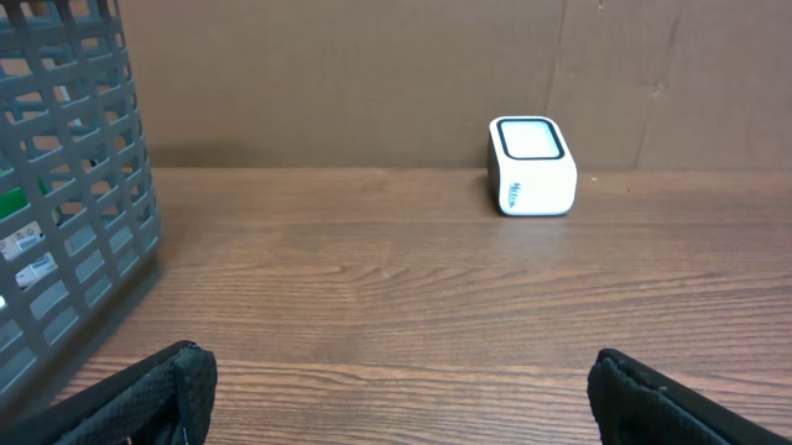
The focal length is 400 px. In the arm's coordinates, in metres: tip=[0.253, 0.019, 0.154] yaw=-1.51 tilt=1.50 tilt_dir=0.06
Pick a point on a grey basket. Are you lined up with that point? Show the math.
Grey basket: at (72, 148)
Spot straight below the gripper: below the picture
Gap right in the picture ≈ -0.214 m
Gap up in the picture ≈ 0.185 m
Picture right, in the arm's axes = (cos(yaw), sin(yaw)) = (cos(-1.51), sin(-1.51)) = (0.061, -0.998)
Picture up, in the arm's axes = (-sin(yaw), cos(yaw)) = (0.998, 0.061)
Move = gap right × picture right + gap up × picture up = -0.214 × (0.061, -0.998) + 0.185 × (0.998, 0.061) = (0.172, 0.225) m
New position = tip + move = (0.253, 0.019) + (0.172, 0.225) = (0.425, 0.244) m
Length of the move = √(0.172² + 0.225²) = 0.283 m
Lined up (within 0.02 m)? 0.283 ≥ 0.02, so no
